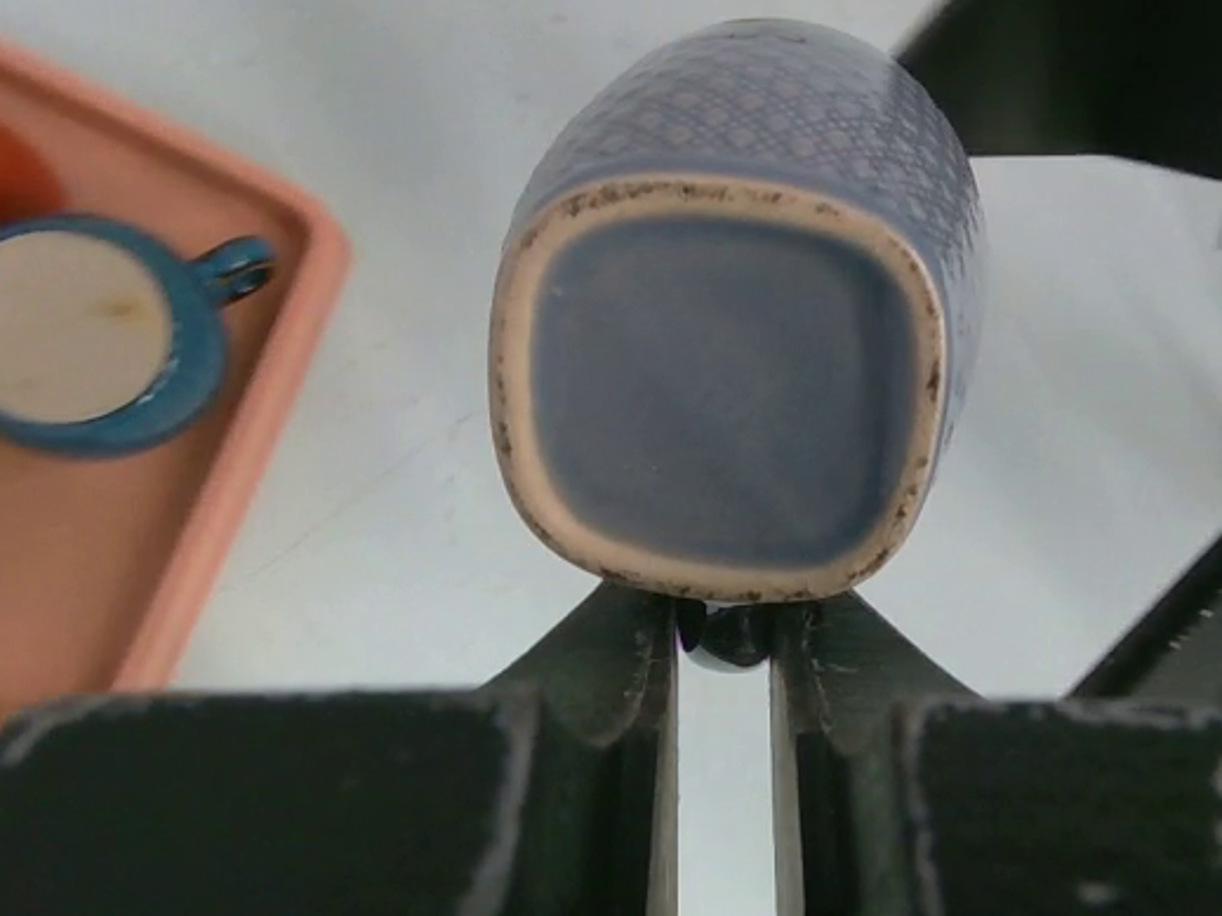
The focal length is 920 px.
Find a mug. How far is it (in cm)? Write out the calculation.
Location: (107, 344)
Endpoints: (128, 224), (128, 453)
Span in the image = 453 - 224 = 229 px
True span ≈ 7.7 cm
Distance = focal length · true span / span in the image = 920 · 7.7 / 229 = 30.9 cm
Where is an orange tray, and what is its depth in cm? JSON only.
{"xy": [102, 549], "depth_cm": 34.4}
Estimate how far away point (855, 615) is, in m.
0.098
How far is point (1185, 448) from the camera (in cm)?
56.8
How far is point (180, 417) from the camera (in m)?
0.316
